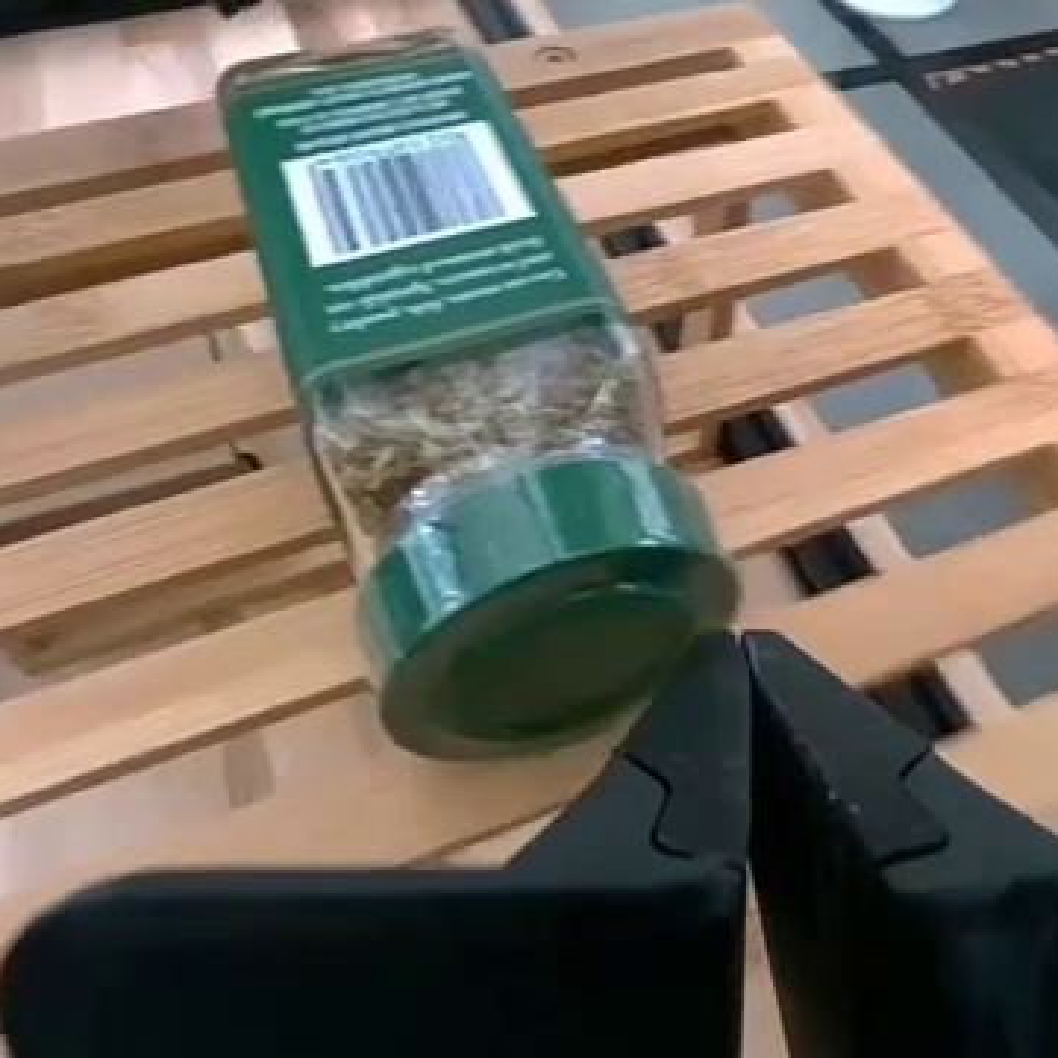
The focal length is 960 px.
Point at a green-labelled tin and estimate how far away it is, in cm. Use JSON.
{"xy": [545, 586], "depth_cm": 11.2}
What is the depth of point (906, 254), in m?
0.19
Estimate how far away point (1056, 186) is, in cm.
163.6
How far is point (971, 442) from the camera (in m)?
0.17
